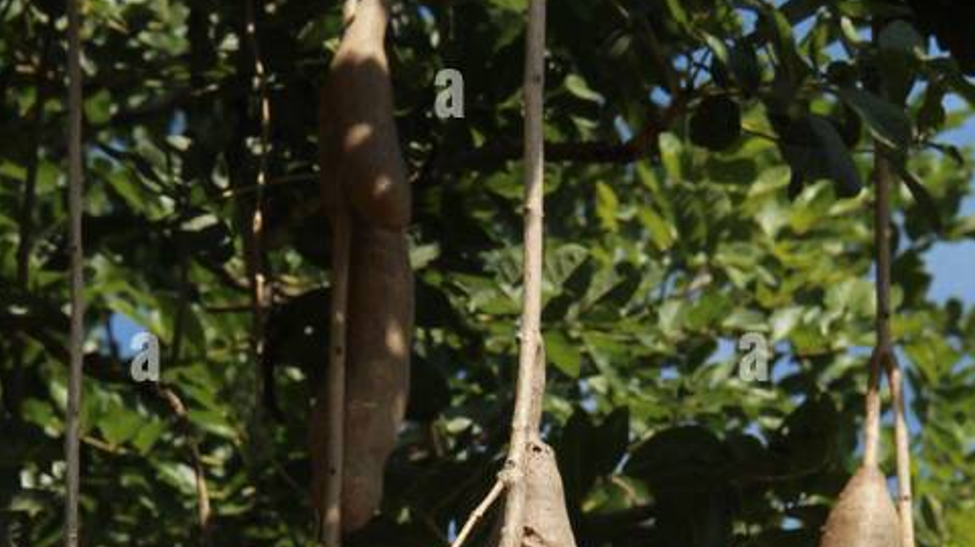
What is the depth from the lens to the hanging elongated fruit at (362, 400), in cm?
499.2
